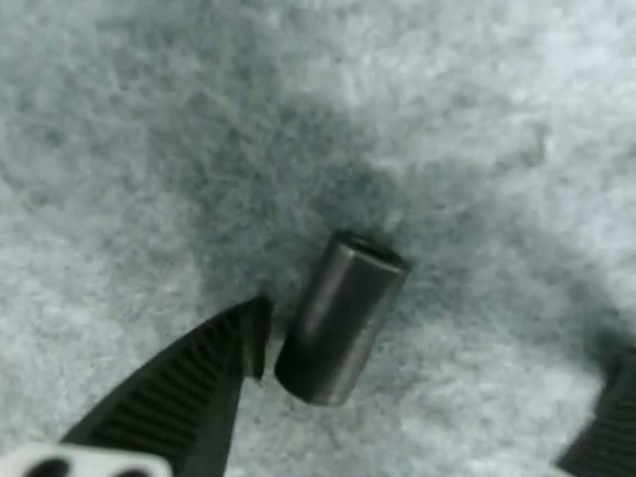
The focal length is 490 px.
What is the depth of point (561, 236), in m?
0.104
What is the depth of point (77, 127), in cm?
11.1
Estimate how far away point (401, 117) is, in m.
0.102
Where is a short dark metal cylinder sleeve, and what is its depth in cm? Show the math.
Position in the image: (342, 317)
Endpoints: (301, 398), (375, 242)
Apparent span = sqrt((375 - 301)^2 + (398 - 242)^2) = 173 px
True span: about 3.7 cm
Distance from the camera = focal length * true span / apparent span = 490 * 3.7 / 173 = 10.5 cm
